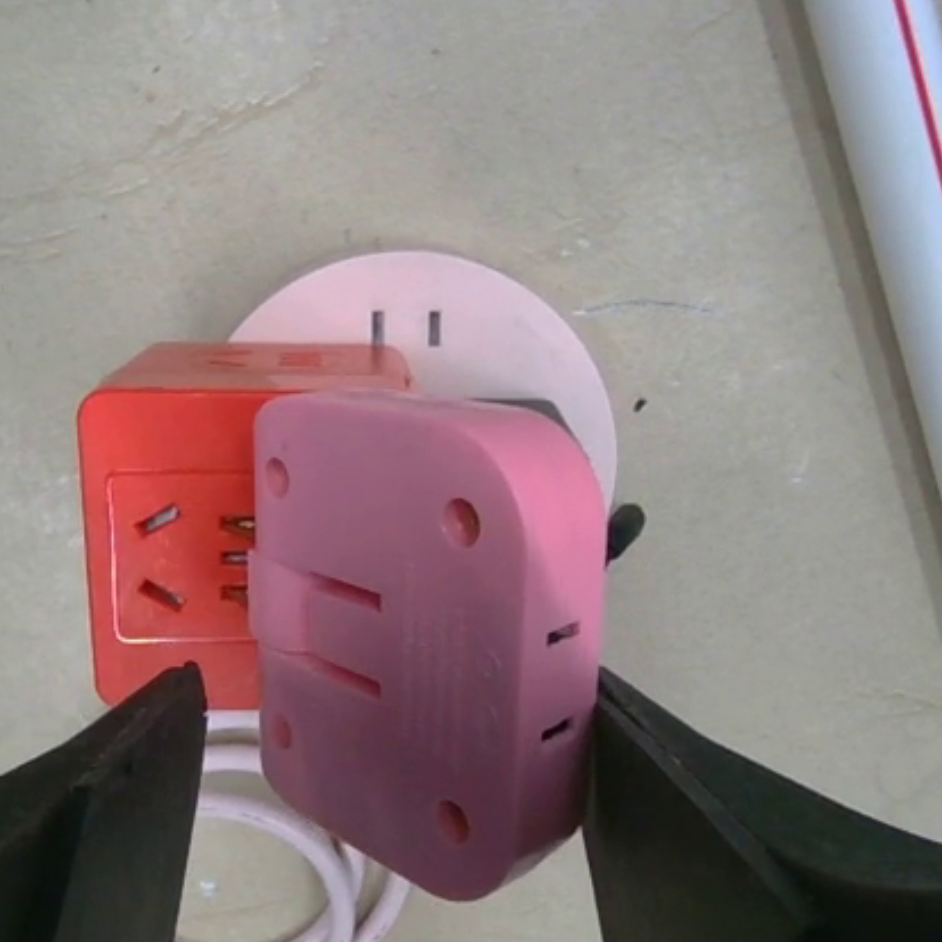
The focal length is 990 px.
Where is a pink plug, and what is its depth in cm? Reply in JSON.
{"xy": [426, 565], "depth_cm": 12.2}
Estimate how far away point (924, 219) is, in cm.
22.9
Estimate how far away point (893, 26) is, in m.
0.215
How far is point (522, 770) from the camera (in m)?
0.117
